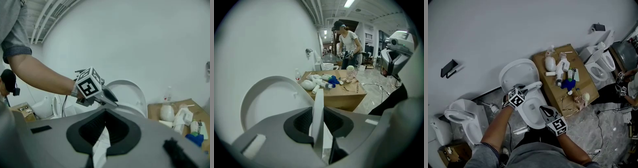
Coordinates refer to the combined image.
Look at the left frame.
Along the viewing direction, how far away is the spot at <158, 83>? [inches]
19.4 inches

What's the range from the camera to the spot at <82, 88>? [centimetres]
19.2 centimetres

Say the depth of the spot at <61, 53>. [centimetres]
97.0 centimetres

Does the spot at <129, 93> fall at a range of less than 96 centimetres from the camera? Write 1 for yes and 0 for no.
1

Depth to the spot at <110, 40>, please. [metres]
0.576 metres

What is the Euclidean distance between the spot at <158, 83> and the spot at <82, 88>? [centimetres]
66.2 centimetres

